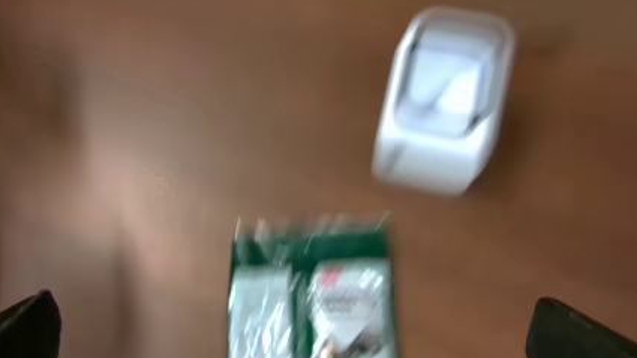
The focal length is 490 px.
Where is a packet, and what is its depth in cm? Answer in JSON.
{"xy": [314, 339], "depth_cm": 38.6}
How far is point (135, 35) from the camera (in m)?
0.570
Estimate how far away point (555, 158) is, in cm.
44.6
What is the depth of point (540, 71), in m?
0.493
